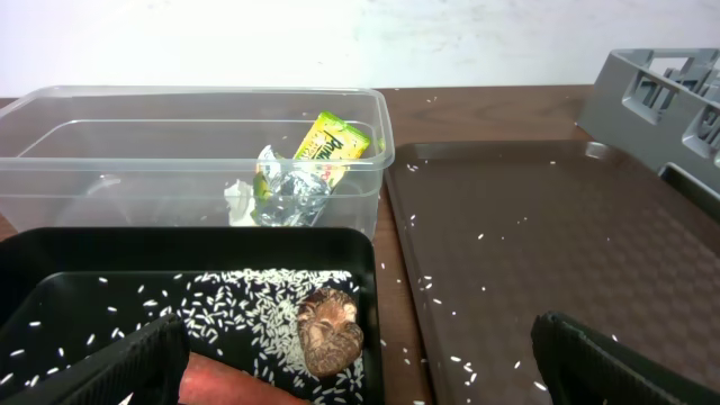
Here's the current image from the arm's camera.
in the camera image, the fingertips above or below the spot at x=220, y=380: above
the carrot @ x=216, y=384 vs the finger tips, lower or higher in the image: lower
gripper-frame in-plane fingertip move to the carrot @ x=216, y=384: left: 8 cm / down: 11 cm
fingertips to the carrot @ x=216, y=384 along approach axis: 7 cm
